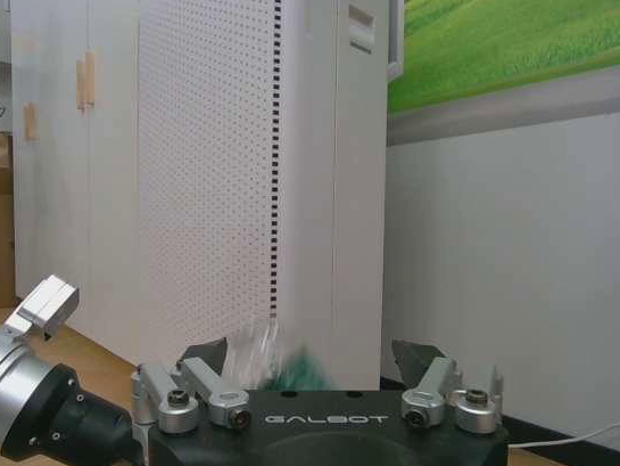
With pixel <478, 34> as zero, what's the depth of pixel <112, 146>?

about 255 mm

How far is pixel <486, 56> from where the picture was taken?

about 1010 mm

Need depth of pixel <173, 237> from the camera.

about 962 mm

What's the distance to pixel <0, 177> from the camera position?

about 2148 mm

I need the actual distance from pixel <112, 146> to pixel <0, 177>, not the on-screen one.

about 1306 mm

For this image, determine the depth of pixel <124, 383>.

about 1242 mm

